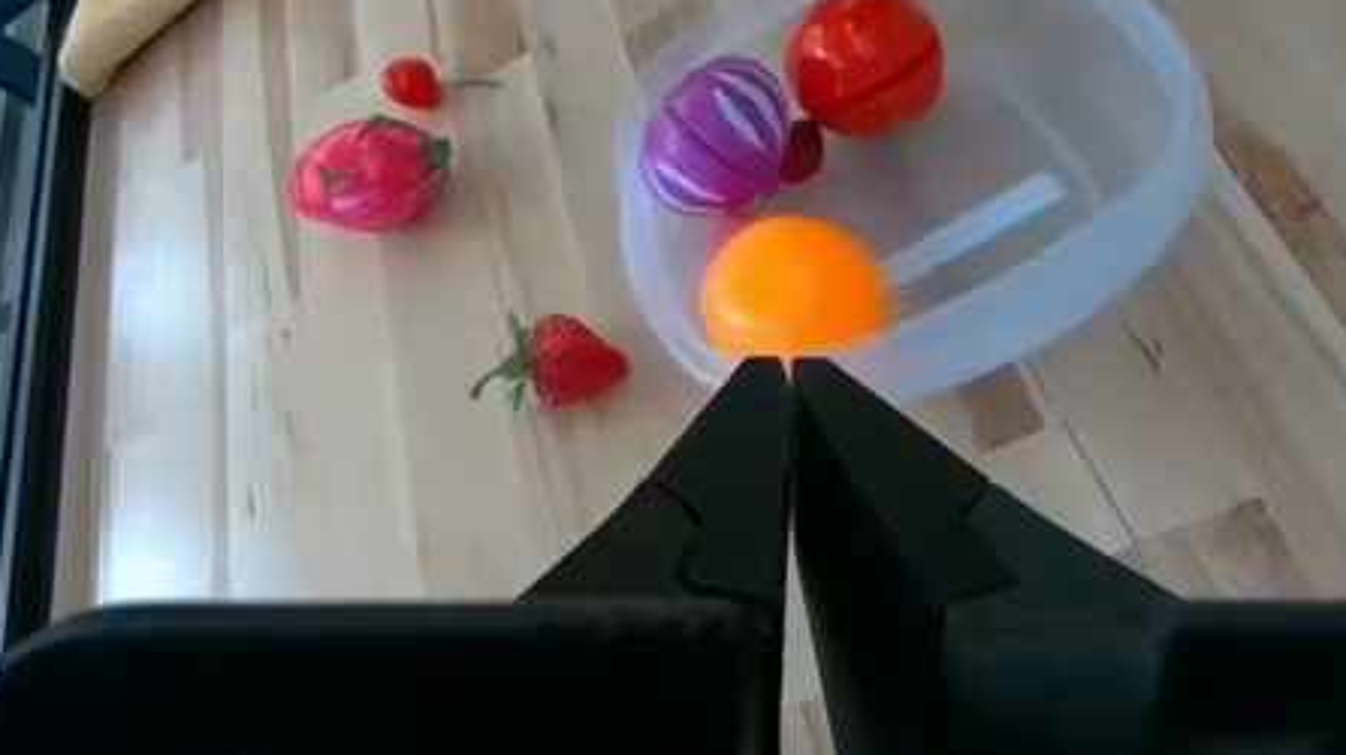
Vertical direction in the photo, the pink-red fruit at (369, 167) to the strawberry at (562, 363): down.
the way the pink-red fruit at (369, 167) has to move sideways to be horizontally centred in the shot: right.
